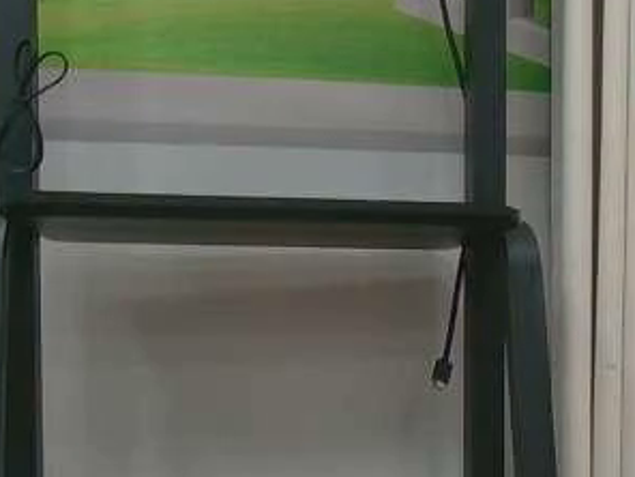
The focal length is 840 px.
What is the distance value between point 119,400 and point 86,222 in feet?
1.046

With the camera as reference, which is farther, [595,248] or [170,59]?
[170,59]

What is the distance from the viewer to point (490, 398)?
972 millimetres

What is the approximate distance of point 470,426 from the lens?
981mm

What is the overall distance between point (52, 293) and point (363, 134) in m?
0.436

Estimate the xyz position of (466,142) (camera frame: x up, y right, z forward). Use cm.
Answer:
(11.5, 18.4, 103.8)

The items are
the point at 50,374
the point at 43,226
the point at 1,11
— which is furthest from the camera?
the point at 50,374

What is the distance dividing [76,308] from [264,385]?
0.820 ft

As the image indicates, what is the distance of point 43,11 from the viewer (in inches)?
43.24

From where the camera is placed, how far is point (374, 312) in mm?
1095

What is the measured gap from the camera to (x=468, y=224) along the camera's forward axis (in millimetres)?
842

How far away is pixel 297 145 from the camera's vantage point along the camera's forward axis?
1.106 m

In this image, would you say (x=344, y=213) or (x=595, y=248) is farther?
(x=595, y=248)

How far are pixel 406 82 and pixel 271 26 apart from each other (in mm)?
184

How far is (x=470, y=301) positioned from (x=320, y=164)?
0.268 metres

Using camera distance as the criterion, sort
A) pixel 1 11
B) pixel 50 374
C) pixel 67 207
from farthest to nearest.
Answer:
pixel 50 374, pixel 1 11, pixel 67 207

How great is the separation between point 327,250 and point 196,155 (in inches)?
7.89

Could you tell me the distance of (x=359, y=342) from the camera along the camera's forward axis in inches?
42.93

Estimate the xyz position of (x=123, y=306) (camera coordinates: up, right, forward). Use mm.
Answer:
(-87, -238, 1076)

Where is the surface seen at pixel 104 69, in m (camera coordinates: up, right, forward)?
(0.201, -0.257, 1.098)

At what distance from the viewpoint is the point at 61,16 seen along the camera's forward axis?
43.28 inches

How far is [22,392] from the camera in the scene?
0.924 meters

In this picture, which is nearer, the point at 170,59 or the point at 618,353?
the point at 618,353
